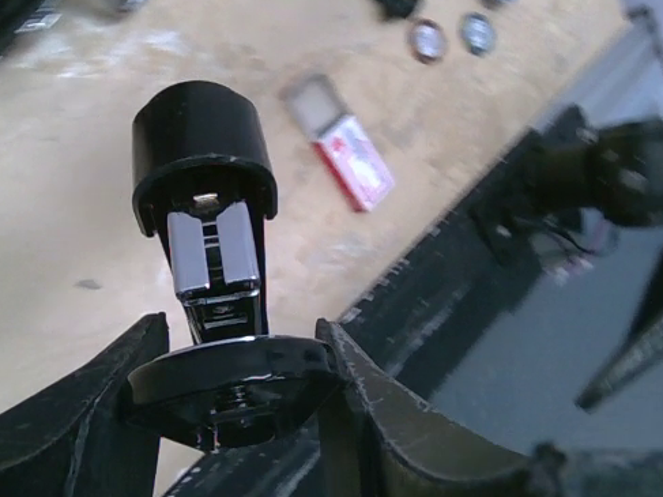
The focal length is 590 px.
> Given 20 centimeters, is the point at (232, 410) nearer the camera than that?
Yes
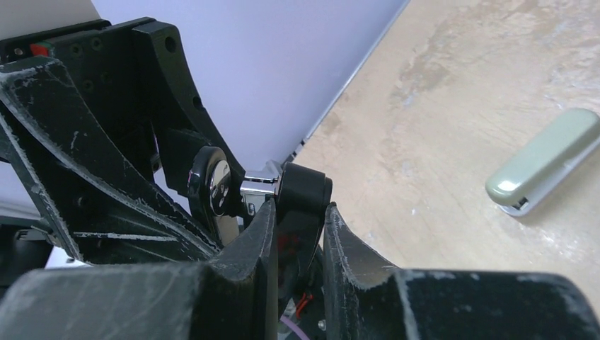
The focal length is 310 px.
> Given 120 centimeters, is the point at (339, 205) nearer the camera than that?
Yes
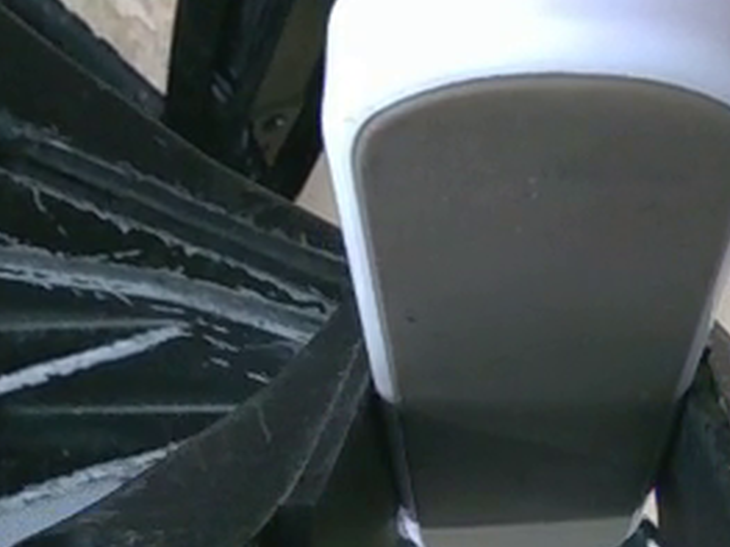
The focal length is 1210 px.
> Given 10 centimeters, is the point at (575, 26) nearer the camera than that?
Yes
